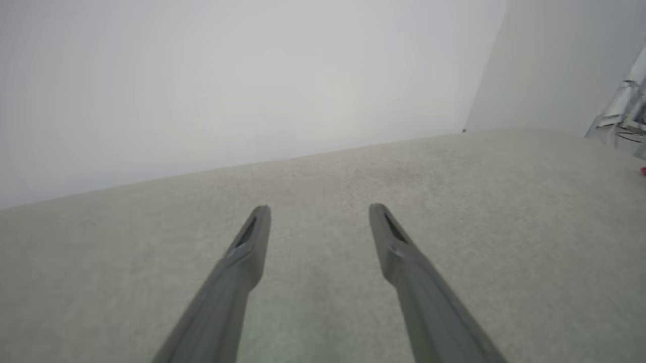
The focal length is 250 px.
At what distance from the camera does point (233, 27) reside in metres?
0.356

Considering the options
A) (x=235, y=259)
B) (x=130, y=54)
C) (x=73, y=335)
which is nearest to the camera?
(x=235, y=259)

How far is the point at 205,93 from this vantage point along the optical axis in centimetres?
38.7

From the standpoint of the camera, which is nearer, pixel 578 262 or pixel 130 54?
pixel 578 262

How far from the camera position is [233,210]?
25.2 cm

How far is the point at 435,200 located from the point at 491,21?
0.540 m

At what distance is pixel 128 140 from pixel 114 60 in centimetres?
11.4

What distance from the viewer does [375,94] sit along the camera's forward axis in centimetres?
52.1

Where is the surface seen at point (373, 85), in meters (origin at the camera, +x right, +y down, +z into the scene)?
(0.108, -0.176, 0.508)

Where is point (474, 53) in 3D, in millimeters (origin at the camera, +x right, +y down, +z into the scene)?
(363, -280, 579)

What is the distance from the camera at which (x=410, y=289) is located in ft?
0.231

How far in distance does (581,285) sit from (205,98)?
0.480m

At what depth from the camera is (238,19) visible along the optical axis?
350mm

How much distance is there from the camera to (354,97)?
1.650ft

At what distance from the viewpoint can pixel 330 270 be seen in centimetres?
18.7

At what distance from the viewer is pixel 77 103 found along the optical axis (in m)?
0.324

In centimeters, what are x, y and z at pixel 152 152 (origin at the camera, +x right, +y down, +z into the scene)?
(-26.9, -3.1, 39.2)

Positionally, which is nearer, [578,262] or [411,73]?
[578,262]

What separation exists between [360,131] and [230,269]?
0.506 metres

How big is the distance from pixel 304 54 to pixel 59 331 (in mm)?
430

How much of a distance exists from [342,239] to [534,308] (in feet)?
0.465

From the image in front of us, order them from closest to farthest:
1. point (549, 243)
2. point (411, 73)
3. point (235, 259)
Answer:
1. point (235, 259)
2. point (549, 243)
3. point (411, 73)

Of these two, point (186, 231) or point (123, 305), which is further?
point (186, 231)
